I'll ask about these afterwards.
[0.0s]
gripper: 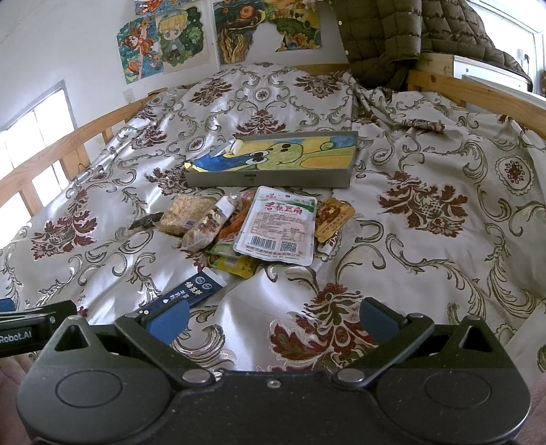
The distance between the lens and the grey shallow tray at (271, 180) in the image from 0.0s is 48.6 cm.
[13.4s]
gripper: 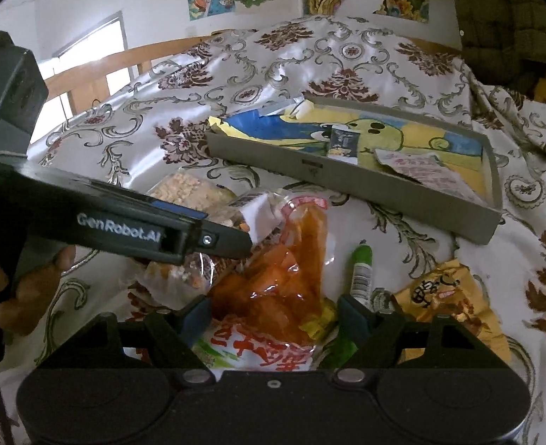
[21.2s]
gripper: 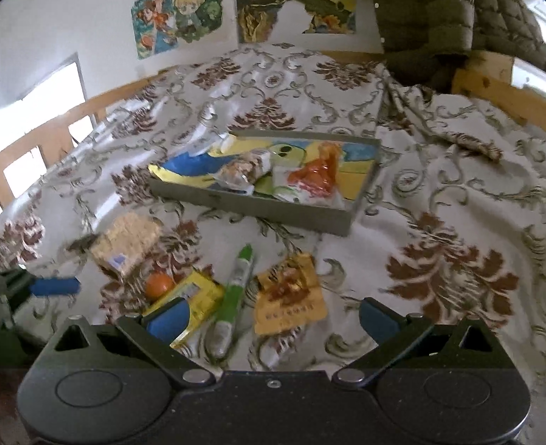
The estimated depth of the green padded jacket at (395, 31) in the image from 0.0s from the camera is 63.8 cm.
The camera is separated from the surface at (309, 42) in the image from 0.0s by 111.9 cm.
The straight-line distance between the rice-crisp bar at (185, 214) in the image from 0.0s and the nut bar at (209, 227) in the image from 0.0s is 9.3 cm.
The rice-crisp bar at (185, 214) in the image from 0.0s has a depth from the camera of 43.2 cm.
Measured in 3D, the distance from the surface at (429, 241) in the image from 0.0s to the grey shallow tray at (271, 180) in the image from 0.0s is 29.5 cm.
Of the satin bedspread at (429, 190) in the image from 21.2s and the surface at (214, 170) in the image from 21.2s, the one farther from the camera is the surface at (214, 170) in the image from 21.2s.
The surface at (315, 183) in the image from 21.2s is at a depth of 34.0 cm.
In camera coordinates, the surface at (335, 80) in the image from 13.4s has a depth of 52.2 cm.
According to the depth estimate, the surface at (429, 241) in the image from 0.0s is 31.2 cm from the camera.
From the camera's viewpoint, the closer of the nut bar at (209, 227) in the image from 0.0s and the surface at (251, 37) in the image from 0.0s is the nut bar at (209, 227) in the image from 0.0s.
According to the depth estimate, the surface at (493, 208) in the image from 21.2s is 23.4 cm from the camera.
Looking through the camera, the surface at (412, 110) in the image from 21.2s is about 53.5 cm away.
